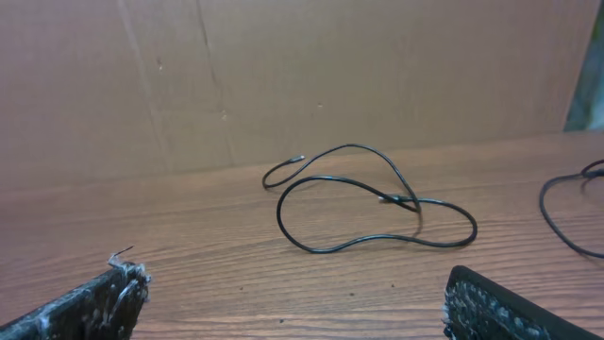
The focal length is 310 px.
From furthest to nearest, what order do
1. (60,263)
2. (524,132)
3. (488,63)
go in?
(524,132)
(488,63)
(60,263)

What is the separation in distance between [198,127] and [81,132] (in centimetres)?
25.3

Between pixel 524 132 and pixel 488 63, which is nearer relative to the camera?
pixel 488 63

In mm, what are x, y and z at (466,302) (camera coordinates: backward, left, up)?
(-85, -47, -38)

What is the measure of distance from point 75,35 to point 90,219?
33.9 centimetres

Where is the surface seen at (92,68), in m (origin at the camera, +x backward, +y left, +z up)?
(-0.583, 0.398, 0.192)

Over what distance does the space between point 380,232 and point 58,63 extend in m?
0.660

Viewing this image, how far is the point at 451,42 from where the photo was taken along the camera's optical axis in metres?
0.537

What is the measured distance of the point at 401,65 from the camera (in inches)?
21.96

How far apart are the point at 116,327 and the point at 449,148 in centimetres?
62.0

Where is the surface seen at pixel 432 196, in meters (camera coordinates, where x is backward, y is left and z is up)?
(-0.453, -0.198, -0.042)

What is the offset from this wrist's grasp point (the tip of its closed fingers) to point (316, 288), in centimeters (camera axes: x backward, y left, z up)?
(-23.3, -1.9, -9.4)

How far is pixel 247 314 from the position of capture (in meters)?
0.310

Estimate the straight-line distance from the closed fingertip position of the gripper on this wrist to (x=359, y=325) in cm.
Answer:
22.5

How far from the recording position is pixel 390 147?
0.626m

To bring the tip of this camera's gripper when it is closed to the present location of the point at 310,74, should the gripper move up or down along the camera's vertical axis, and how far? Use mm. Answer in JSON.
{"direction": "up", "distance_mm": 211}

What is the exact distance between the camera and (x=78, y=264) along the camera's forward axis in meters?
0.420

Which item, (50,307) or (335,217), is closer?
(50,307)

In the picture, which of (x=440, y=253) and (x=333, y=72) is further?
(x=333, y=72)

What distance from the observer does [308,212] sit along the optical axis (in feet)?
1.509

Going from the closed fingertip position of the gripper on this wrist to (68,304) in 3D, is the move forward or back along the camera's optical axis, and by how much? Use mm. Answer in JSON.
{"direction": "back", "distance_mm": 29}

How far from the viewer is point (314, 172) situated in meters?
0.580

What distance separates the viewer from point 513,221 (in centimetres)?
38.1

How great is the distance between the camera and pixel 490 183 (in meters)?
0.464

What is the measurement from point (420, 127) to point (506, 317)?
22.85 inches

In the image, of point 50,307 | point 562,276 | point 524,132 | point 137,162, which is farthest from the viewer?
point 137,162

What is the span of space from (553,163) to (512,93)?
0.503 ft
